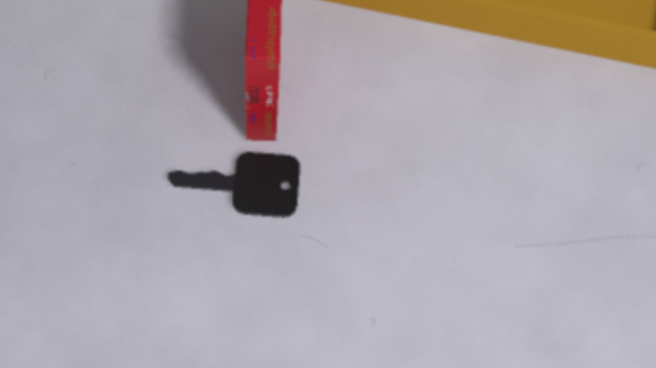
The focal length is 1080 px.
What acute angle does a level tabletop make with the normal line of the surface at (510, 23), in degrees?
0°
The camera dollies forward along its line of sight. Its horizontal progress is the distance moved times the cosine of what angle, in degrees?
68°
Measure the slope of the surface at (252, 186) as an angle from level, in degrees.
0°
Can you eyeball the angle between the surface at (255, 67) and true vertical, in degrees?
1°
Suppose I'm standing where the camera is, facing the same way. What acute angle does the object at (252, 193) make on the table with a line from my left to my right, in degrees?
4°
